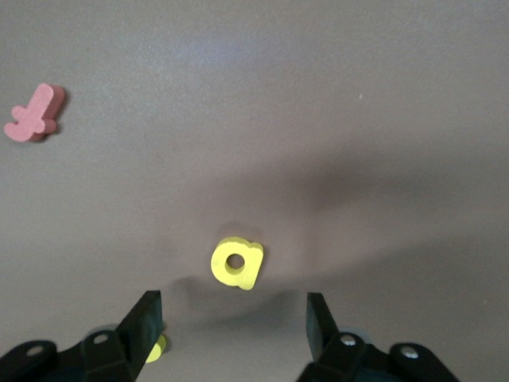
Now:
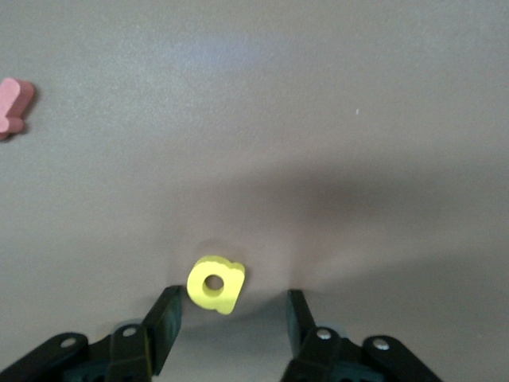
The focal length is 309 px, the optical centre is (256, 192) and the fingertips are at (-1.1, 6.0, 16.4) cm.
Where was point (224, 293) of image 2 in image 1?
[245, 270]
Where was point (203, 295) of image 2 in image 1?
[226, 273]
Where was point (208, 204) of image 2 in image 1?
[227, 189]
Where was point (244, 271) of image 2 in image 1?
[262, 250]
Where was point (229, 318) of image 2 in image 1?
[250, 295]
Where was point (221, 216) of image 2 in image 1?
[239, 199]
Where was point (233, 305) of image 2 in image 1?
[254, 281]
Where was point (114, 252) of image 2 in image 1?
[142, 238]
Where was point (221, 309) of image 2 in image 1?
[243, 286]
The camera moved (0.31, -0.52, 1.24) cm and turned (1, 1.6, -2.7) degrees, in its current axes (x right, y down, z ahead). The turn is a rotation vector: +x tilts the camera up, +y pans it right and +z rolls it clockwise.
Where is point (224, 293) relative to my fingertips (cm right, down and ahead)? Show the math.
Same point in image 1: (245, 270)
Lens distortion: small
With the camera's turn undone = (245, 270) rotated by (-1, -1.6, 2.7) degrees = (232, 275)
Shift in y = 275 - 293 = -18 px
Pixels from centre = 275 - 192 = 83 px
Depth = (focal length * move down - pixels from centre * move ahead) / shift = (309 * (-0.52) - 83 * 1.24) / (-18) = (-160.68 - 102.92) / (-18) = -263.6 / (-18) = 14.6 cm
Right of the camera = (x - centre x) * depth / focal length = (224 - 256) * 14.6 / 309 = -1.5 cm
Down from the camera = (y - centre y) * depth / focal length = (293 - 192) * 14.6 / 309 = 4.8 cm
Offset = (right, down, depth) - fingertips = (-1.5, 4.8, 14.6) - (-1.1, 6.0, 16.4) = (-0.4, -1.2, -1.8) cm
Between the fingers? maybe
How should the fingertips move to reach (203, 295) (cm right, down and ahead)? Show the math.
Same point in image 1: (226, 273)
Lens distortion: small
With the camera's turn undone = (226, 273) rotated by (-1, -1.6, 2.7) degrees = (213, 277)
Shift in y = 277 - 295 = -18 px
Pixels from centre = 277 - 192 = 85 px
Depth = (focal length * move down - pixels from centre * move ahead) / shift = (309 * (-0.52) - 85 * 1.24) / (-18) = (-160.68 - 105.4) / (-18) = -266.08 / (-18) = 14.8 cm
Right of the camera = (x - centre x) * depth / focal length = (203 - 256) * 14.8 / 309 = -2.5 cm
Down from the camera = (y - centre y) * depth / focal length = (295 - 192) * 14.8 / 309 = 4.9 cm
Offset = (right, down, depth) - fingertips = (-2.5, 4.9, 14.8) - (-1.1, 6.0, 16.4) = (-1.4, -1.1, -1.6) cm
Between the fingers? maybe
